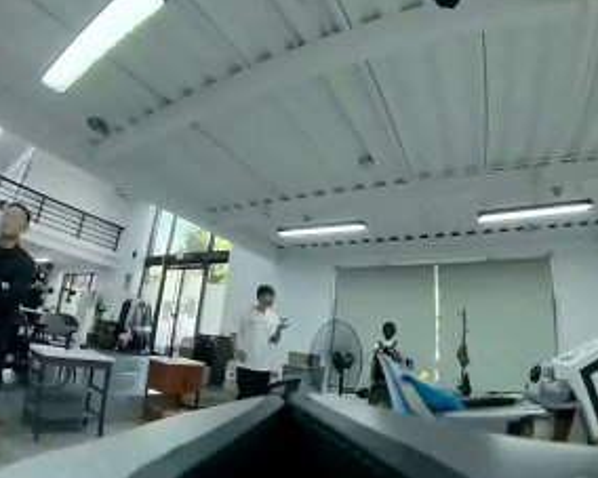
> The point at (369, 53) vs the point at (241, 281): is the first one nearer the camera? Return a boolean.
true
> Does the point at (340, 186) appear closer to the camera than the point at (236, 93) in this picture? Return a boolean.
false
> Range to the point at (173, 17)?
~1.65 meters
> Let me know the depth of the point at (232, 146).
~3.01 meters
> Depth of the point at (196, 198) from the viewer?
~4.29 meters
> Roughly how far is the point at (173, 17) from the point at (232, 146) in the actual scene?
~1.44 meters
